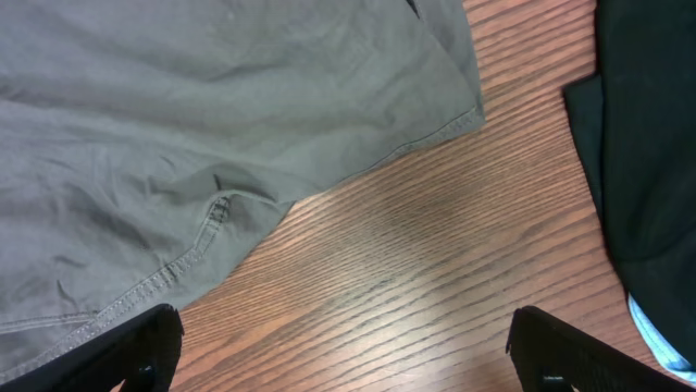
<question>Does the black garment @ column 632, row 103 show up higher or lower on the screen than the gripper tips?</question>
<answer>higher</answer>
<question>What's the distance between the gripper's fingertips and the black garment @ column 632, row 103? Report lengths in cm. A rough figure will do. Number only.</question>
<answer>22</answer>
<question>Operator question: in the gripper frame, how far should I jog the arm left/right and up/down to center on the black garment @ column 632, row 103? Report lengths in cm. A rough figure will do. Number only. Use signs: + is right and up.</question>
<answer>(17, 3)</answer>
